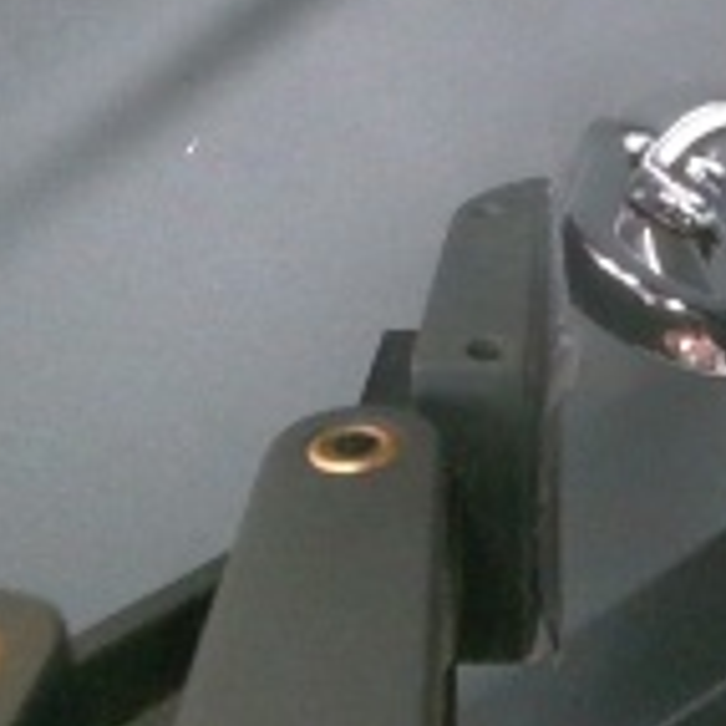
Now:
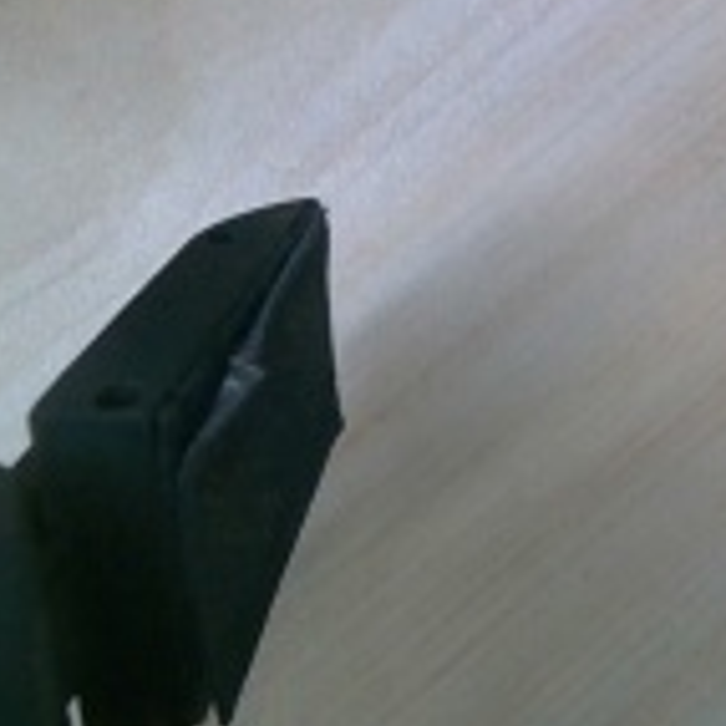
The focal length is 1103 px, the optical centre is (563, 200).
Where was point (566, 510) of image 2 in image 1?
out of view
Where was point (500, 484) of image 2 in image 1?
out of view
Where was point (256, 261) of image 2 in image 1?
on the gripper
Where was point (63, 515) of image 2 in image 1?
on the gripper
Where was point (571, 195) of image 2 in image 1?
out of view
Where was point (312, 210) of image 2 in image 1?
on the gripper
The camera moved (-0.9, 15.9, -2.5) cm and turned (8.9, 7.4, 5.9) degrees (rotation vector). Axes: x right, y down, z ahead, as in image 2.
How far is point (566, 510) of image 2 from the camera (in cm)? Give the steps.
Match in image 1: out of view, so can't triangulate
Depth by eye: about 13.5 cm
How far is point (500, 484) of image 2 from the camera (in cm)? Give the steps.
Match in image 1: out of view, so can't triangulate
Depth by eye: about 13.4 cm
